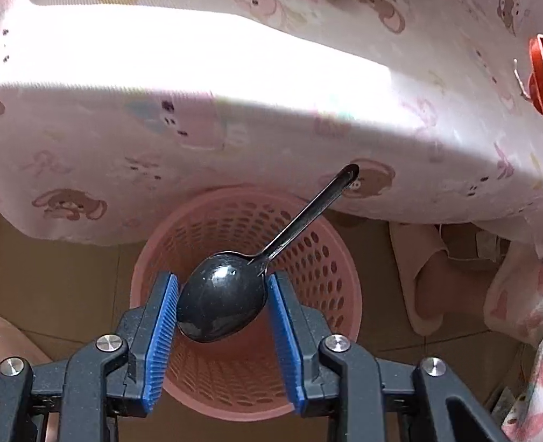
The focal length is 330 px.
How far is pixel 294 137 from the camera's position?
0.155 metres

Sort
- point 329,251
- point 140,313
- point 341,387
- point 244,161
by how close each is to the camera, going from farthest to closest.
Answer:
point 329,251, point 244,161, point 140,313, point 341,387

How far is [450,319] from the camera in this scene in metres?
0.638

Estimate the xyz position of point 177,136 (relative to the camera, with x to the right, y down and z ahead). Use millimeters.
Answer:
(-47, -42, 156)

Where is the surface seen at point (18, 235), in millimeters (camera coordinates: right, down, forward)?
(-428, 34, 443)

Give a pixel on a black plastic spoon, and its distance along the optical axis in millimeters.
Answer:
(222, 303), 121 millimeters

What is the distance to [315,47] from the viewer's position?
0.521 feet

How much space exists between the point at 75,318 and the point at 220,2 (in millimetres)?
497

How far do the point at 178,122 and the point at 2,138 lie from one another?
118mm

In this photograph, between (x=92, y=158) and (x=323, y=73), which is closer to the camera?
(x=323, y=73)

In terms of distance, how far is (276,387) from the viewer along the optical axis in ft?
1.140

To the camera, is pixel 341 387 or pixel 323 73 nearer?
pixel 341 387

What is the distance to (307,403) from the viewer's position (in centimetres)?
7.1

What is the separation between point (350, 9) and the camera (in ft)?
0.598

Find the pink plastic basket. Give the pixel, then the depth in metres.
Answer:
(308, 261), 0.425 metres

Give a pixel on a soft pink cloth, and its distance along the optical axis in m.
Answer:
[168, 62], 0.131 m

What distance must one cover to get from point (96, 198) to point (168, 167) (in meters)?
0.106

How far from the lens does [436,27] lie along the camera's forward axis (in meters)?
0.212

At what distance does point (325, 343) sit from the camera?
84 mm

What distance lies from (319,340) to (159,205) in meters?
0.301
